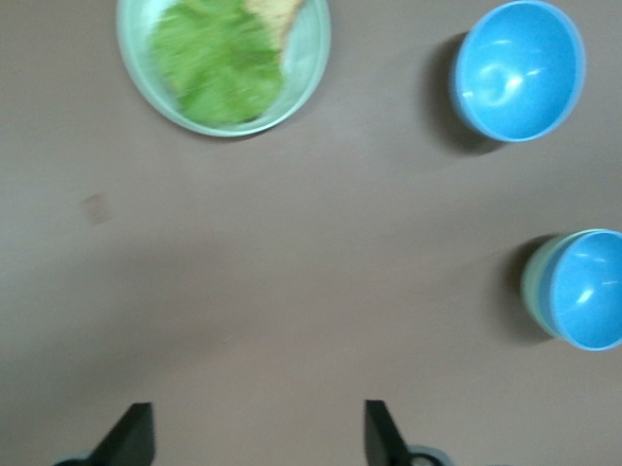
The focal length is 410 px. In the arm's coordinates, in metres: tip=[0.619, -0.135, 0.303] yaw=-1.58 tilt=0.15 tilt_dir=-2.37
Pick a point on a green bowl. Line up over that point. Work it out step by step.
Green bowl: pixel (533, 282)
Where the gripper would land: (247, 260)
Gap right in the image ~ 0.326 m
Gap up in the image ~ -0.031 m
Image right, in the arm's axes = (cos(yaw), sin(yaw)) = (cos(-1.58), sin(-1.58)) = (-0.009, -1.000)
Image up, in the arm's axes = (-sin(yaw), cos(yaw)) = (1.000, -0.009)
Move = gap right * image right + gap up * image up = 0.326 * (-0.009, -1.000) + (-0.031) * (1.000, -0.009) = (-0.034, -0.326) m
New position = tip + move = (0.619, -0.135) + (-0.034, -0.326) = (0.585, -0.461) m
Distance to move = sqrt((-0.034)**2 + (-0.326)**2) = 0.328 m
Lined up to begin with (within 0.02 m)? 0.328 >= 0.02, so no
